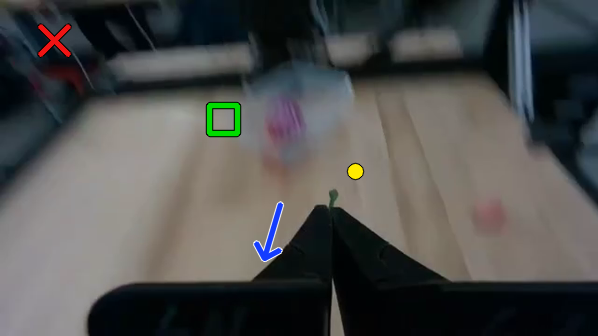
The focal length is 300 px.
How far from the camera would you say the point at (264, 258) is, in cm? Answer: 31.4 cm
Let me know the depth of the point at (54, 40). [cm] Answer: 213.0 cm
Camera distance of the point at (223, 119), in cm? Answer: 51.5 cm
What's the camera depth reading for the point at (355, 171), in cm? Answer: 39.2 cm
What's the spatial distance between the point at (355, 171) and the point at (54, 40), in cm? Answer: 268.6 cm
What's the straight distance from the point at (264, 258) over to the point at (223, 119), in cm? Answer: 28.5 cm
